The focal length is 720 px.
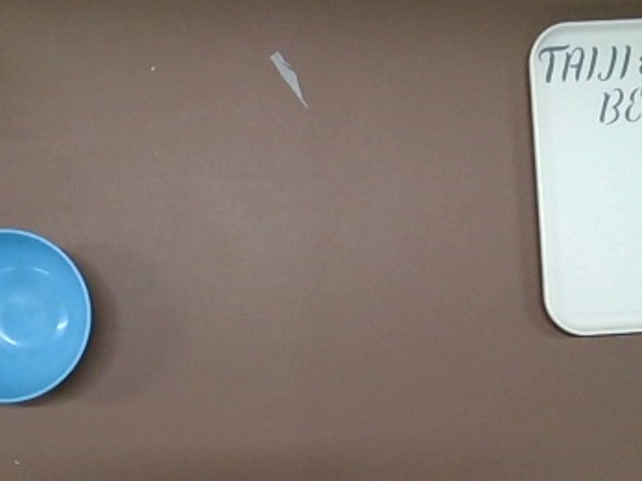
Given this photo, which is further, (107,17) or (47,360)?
(107,17)

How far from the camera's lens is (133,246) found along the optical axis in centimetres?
59.2

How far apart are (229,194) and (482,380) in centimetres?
26.5

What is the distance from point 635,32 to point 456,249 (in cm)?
24.2

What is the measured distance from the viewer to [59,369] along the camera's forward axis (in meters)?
0.548

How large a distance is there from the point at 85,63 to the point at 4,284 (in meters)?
0.199

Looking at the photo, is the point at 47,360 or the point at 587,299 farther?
the point at 587,299

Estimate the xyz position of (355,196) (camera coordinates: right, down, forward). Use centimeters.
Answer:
(2.8, -3.6, 61.5)

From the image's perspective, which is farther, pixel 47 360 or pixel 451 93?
pixel 451 93

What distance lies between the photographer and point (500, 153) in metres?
0.631

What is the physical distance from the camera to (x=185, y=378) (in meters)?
0.585

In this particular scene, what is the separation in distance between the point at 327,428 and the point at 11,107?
380 mm

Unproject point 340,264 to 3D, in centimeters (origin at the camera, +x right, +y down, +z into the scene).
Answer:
(1.5, 2.1, 60.8)

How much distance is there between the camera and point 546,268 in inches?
24.47

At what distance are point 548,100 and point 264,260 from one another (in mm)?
277

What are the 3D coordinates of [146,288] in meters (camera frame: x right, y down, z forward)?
(-0.147, 0.041, 0.590)

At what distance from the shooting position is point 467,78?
63.4 cm

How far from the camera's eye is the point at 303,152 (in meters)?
0.614

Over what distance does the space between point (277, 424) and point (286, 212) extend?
0.178 meters

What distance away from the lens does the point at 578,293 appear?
2.042 ft

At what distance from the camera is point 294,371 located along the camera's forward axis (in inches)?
23.41
